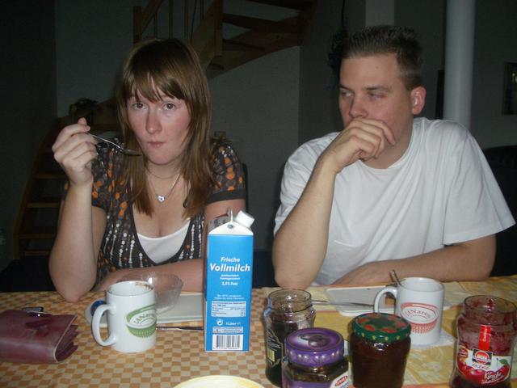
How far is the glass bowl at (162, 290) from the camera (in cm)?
102.9
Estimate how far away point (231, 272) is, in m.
0.850
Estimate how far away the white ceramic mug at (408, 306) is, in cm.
93.5
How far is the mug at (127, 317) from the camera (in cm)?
87.2
